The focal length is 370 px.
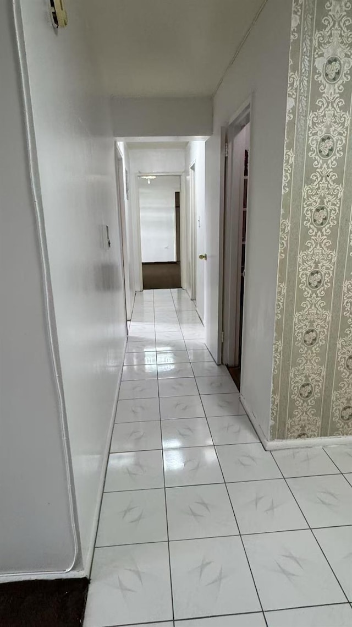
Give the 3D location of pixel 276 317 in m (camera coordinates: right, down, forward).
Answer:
(0.52, 0.02, 1.93)

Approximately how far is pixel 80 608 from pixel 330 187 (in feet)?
6.62

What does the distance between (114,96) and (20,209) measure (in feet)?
8.41

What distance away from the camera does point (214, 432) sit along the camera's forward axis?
2.31 metres

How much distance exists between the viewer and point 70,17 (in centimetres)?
152

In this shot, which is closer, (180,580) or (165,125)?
(180,580)

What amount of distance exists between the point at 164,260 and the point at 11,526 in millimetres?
9967

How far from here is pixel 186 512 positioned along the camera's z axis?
171 centimetres

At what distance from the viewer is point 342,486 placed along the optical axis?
185cm

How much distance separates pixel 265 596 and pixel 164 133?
3194mm

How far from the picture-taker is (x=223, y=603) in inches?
51.8

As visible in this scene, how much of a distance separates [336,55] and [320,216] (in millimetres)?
687

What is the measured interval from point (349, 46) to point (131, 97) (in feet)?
6.44

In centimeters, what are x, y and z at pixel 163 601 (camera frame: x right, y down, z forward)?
(-5, 103, 133)

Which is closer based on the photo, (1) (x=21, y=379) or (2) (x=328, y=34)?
(1) (x=21, y=379)

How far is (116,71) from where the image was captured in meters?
2.57

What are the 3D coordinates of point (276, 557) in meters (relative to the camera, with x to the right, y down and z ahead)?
(0.40, 0.97, 1.48)

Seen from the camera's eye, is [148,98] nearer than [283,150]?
No

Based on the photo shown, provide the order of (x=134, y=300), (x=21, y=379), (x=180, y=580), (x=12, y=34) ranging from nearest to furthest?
(x=12, y=34) < (x=21, y=379) < (x=180, y=580) < (x=134, y=300)

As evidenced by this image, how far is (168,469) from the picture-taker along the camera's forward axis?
1996mm

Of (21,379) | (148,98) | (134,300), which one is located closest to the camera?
(21,379)

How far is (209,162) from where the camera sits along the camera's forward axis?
11.2ft

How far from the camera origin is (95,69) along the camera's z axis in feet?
7.17
